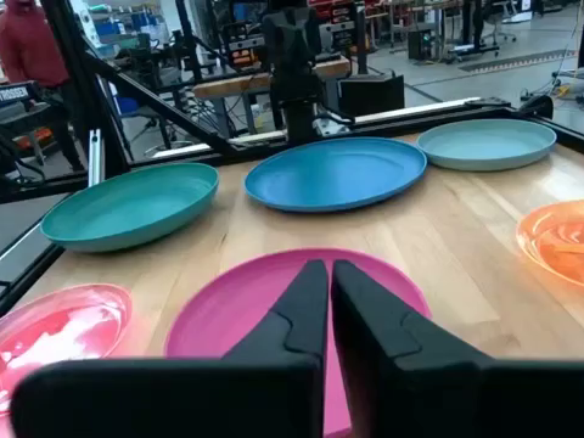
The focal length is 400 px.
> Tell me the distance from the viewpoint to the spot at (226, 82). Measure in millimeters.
1903mm
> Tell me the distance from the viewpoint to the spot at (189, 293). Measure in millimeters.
385mm
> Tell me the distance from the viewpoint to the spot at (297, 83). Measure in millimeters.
676mm
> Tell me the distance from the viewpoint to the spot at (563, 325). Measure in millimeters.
276mm
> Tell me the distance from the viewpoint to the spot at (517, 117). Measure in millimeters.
674mm
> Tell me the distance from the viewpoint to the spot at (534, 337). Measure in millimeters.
271mm
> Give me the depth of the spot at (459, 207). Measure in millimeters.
448mm
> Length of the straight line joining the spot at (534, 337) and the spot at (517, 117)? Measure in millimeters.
523mm
